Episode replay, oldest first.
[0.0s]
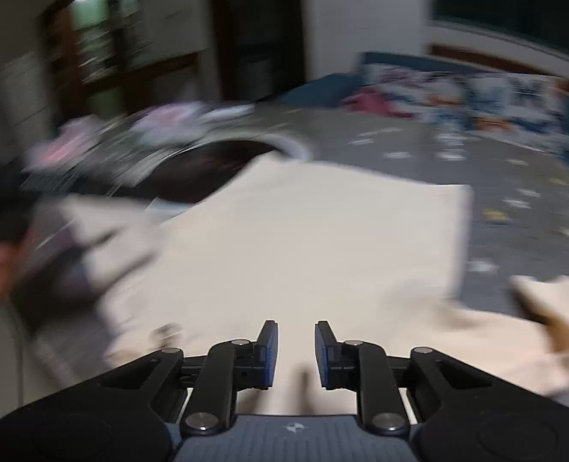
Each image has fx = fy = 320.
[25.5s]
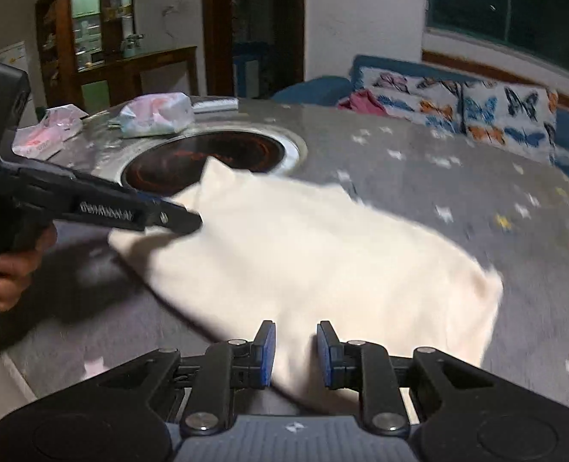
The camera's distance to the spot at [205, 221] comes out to 0.25 m.
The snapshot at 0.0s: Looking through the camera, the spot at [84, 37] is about 3.23 m away.
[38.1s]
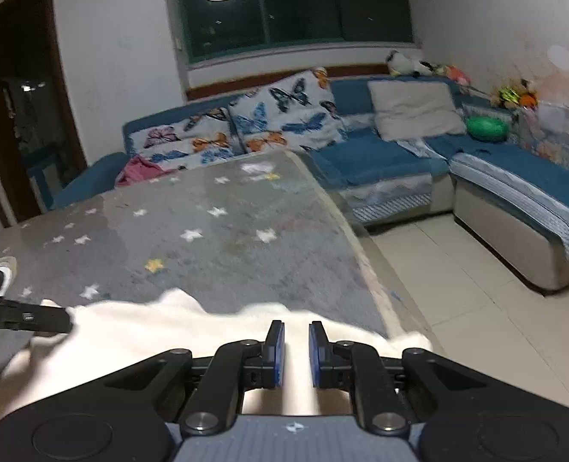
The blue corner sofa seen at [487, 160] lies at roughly 1.22 m from the camera.
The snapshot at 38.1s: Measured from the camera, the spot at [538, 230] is 0.88 m away.
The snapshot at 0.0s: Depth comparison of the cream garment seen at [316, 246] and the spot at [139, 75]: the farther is the spot at [139, 75].
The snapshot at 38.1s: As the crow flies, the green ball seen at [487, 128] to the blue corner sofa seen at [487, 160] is 0.41 m.
